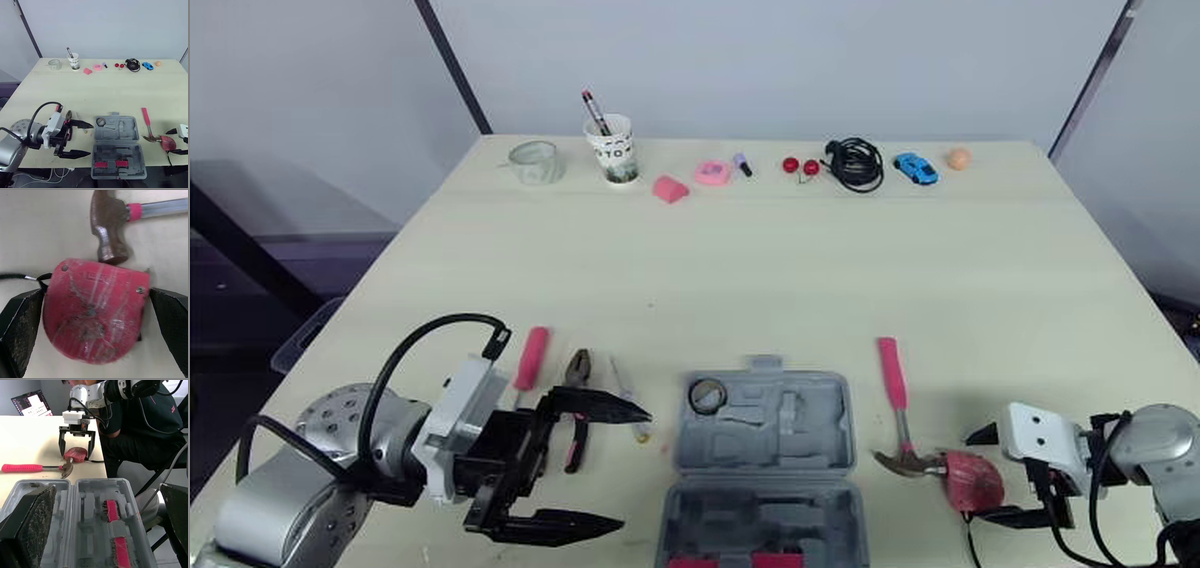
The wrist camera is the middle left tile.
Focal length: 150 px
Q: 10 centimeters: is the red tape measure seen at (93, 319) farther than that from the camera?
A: No
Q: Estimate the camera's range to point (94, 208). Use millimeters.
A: Around 107 millimeters
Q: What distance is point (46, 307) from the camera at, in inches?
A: Around 3.4 inches
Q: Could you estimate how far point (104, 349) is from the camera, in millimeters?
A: Around 82 millimeters
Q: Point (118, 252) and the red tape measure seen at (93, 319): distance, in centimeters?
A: Around 4.8 centimeters
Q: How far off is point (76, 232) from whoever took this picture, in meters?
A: Around 0.116 meters
